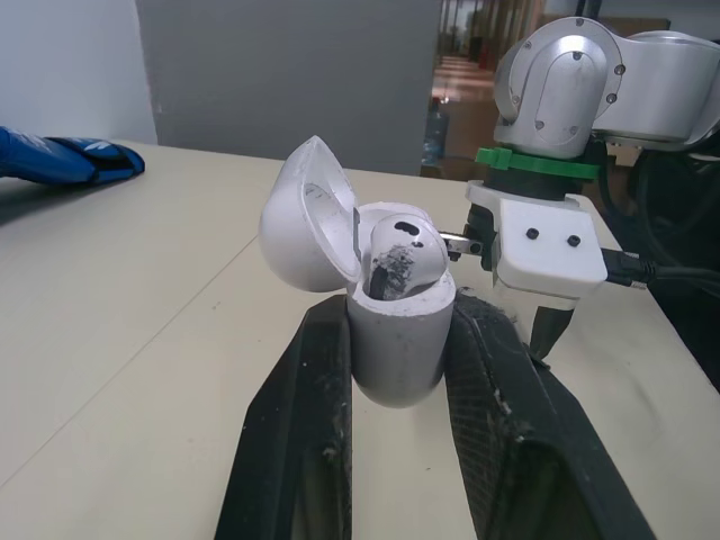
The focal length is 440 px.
Measure the straight-line distance from the lid at (302, 221) to the earbud case at (395, 342). 0.027 m
Which is closer: point (608, 263), point (318, 361)? point (318, 361)
please estimate depth for the earbud case at (395, 342) 0.078 m
